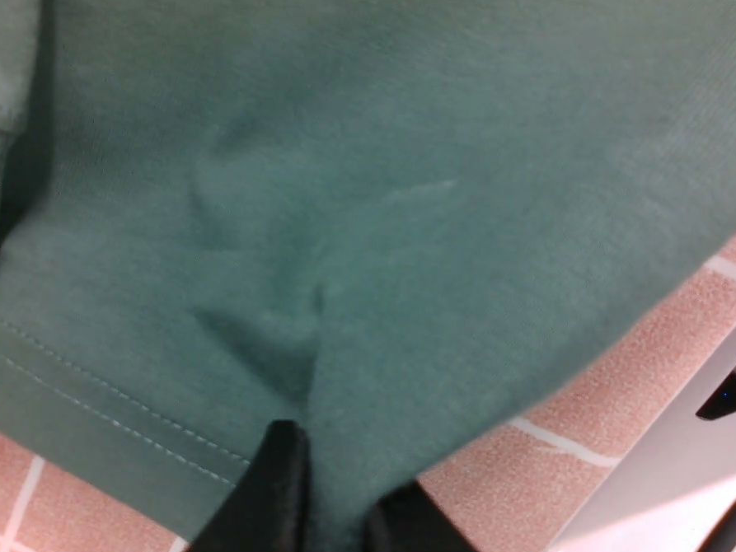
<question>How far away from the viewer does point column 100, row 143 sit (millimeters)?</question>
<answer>144 mm</answer>
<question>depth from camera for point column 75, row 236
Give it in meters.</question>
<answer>0.147 m</answer>
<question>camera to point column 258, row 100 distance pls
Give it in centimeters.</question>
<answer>14.0 cm</answer>
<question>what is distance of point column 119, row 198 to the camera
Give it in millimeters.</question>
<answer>146 mm</answer>
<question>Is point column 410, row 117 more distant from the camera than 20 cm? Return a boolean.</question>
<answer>false</answer>
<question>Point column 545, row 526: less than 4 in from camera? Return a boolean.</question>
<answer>false</answer>
